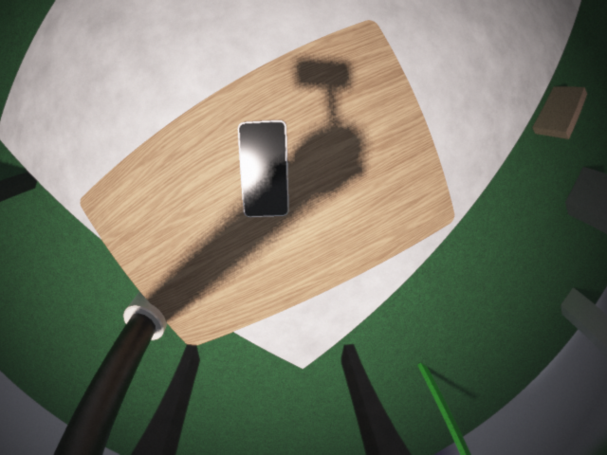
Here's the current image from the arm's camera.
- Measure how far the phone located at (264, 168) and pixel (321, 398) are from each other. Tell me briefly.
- Estimated: 191.0 centimetres.
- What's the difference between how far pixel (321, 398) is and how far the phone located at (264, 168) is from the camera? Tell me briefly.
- Just about 133.3 centimetres.
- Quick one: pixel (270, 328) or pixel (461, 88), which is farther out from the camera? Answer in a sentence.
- It would be pixel (270, 328).
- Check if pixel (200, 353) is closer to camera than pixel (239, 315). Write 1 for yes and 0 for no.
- 0
